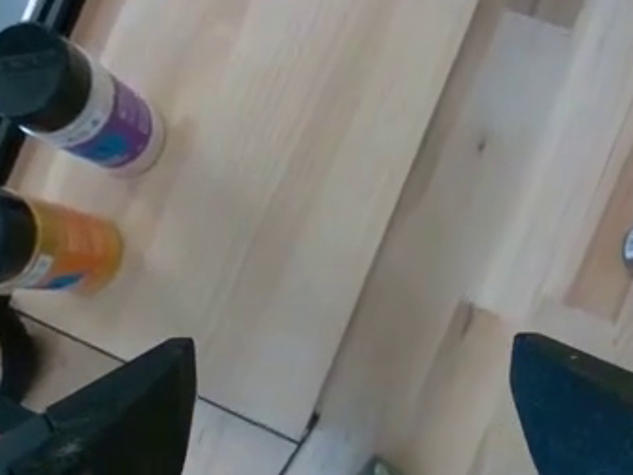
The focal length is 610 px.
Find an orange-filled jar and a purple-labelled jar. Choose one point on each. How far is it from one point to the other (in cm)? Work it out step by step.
Orange-filled jar: at (6, 242), depth ≈ 26.0 cm
Purple-labelled jar: at (48, 85), depth ≈ 25.7 cm
Offset in the image plane ≈ 6.9 cm
Depth offset = 26.0 - 25.7 = 0.3 cm
Distance = √(offset in the image plane² + depth offset²) = √(6.9² + 0.3²) = 6.9 cm
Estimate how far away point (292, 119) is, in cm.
35.2
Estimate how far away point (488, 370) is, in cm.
36.5
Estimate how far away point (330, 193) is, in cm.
34.5
